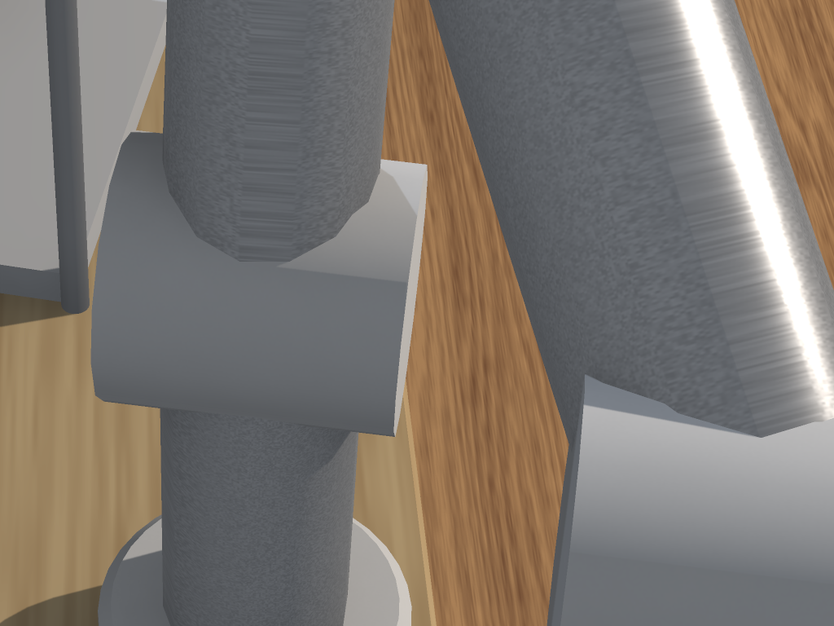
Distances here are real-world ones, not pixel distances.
range the spot at pixel (246, 494) to the spot at pixel (792, 163) - 138.9 cm
camera-to-spot at pixel (533, 398) distance - 181.0 cm
depth to the spot at pixel (792, 163) - 201.6 cm
sensor-to-spot at pixel (246, 494) distance - 68.4 cm
closest to lens, the spot at pixel (402, 379) or the spot at pixel (528, 307) - the spot at pixel (528, 307)
the spot at pixel (43, 623) range from camera - 79.3 cm
the spot at pixel (441, 602) range from camera - 167.0 cm
the spot at pixel (43, 623) / the spot at pixel (441, 602) distance - 89.3 cm
